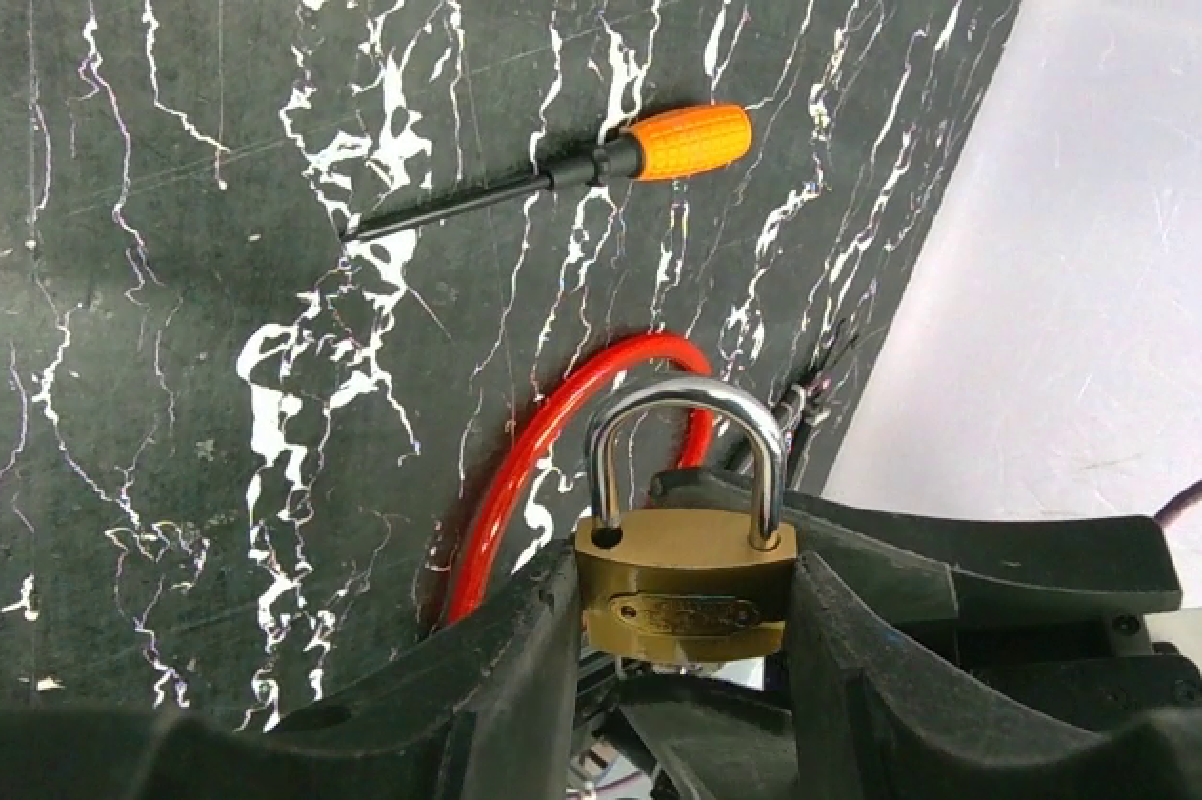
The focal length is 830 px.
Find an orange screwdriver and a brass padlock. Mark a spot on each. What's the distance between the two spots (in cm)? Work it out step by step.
Orange screwdriver: at (684, 141), depth ≈ 33.7 cm
Brass padlock: at (684, 570), depth ≈ 13.4 cm
Offset in the image plane ≈ 15.0 cm
Depth offset = 33.7 - 13.4 = 20.3 cm
Straight-line distance = sqrt(offset in the image plane^2 + depth offset^2) = sqrt(15.0^2 + 20.3^2) = 25.2 cm
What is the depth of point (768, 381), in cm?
55.9
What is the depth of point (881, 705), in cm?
7.7
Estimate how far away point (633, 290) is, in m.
0.395
